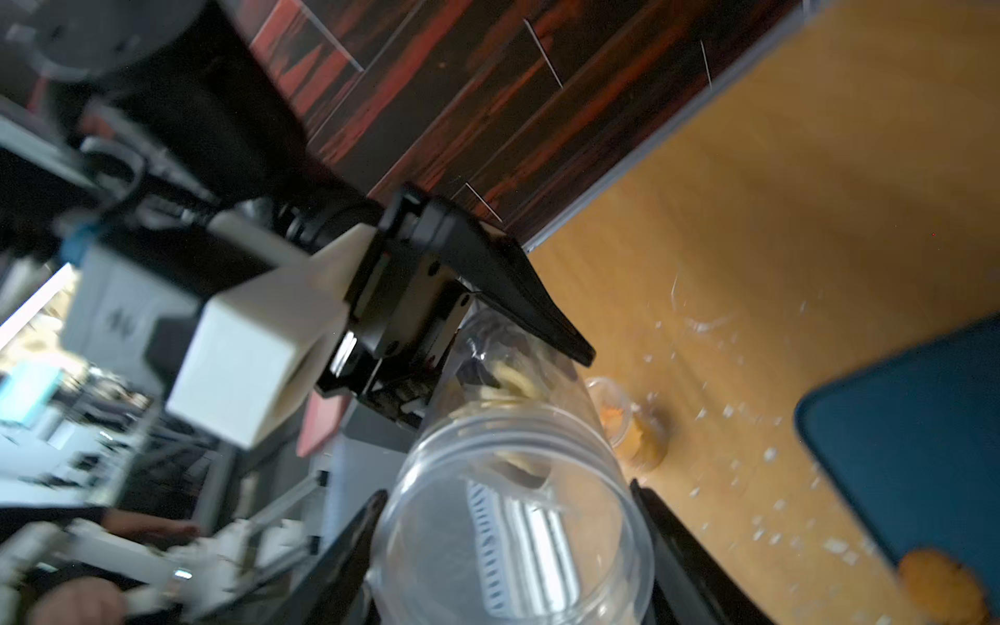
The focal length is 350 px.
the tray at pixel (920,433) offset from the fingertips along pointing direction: 14.9 cm
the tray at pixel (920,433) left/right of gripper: right
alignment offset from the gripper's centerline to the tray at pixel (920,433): right by 33.1 cm and down by 12.1 cm
